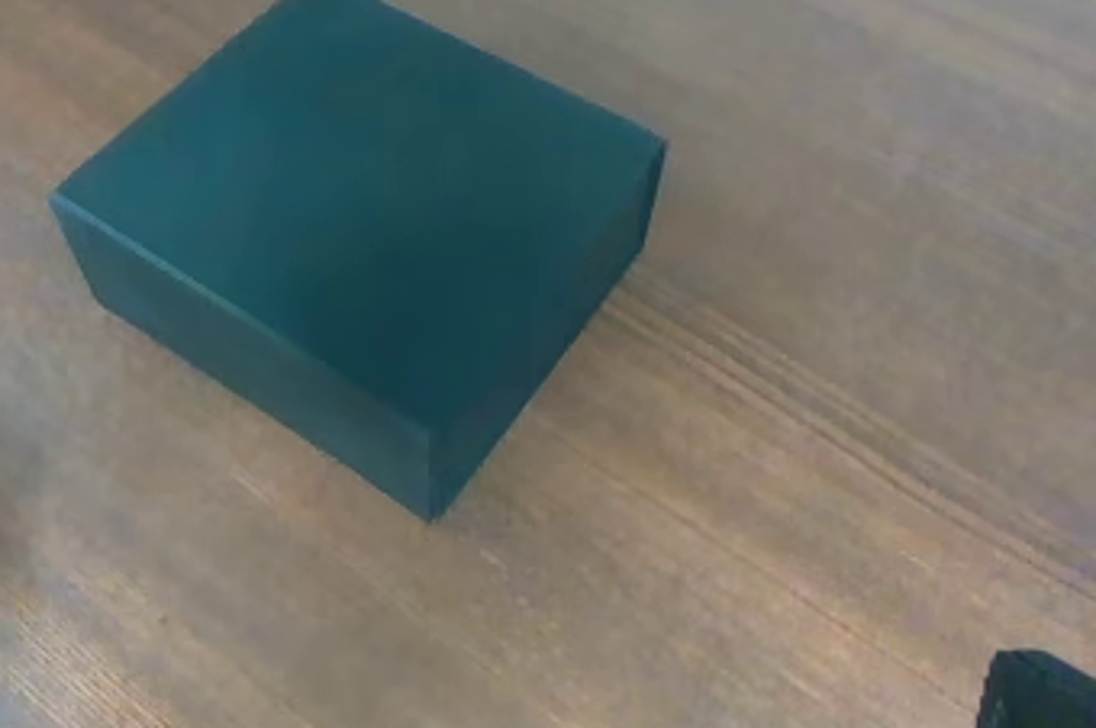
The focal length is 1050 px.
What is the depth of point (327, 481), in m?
0.47
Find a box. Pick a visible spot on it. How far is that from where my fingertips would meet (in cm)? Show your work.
Where the fingertips would meet: at (468, 702), depth ≈ 9.5 cm
Box: at (356, 223), depth ≈ 44.1 cm
Forward = object depth - fingertip depth = 44.1 - 9.5 = 34.6 cm
Right of the fingertips ≈ -4.8 cm
Down from the fingertips ≈ -7.5 cm
Distance = √(forward² + right² + down²) = √(34.6² + (-4.8)² + (-7.5)²) = 35.7 cm
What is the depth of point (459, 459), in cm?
43.0
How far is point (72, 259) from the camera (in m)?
0.53
